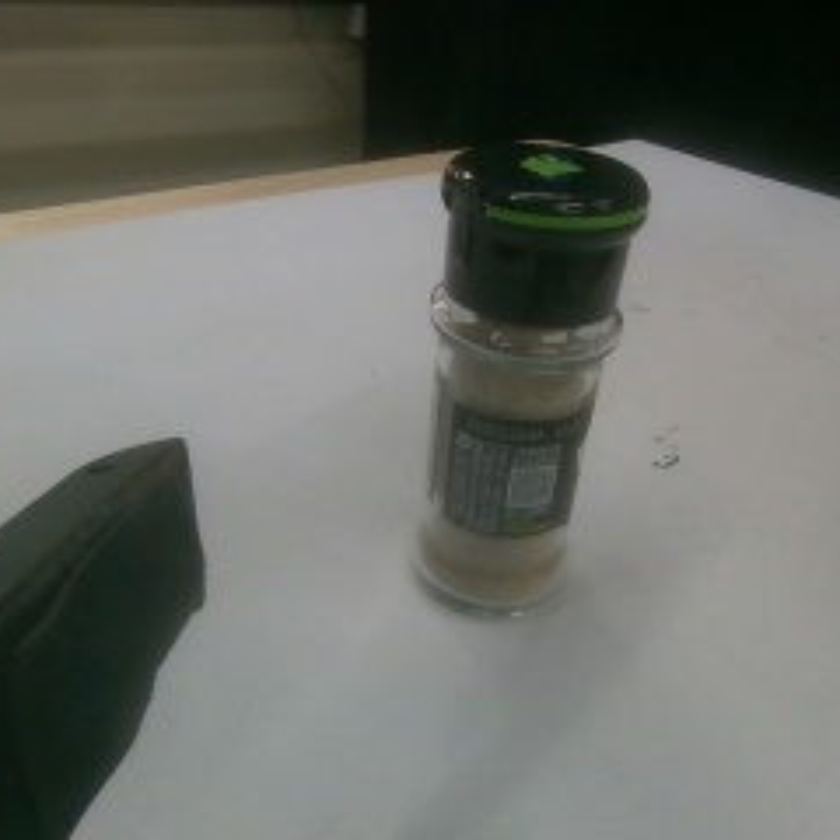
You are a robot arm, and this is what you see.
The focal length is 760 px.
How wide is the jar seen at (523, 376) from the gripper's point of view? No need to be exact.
approximately 4 cm
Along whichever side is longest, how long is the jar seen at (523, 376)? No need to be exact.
approximately 11 cm
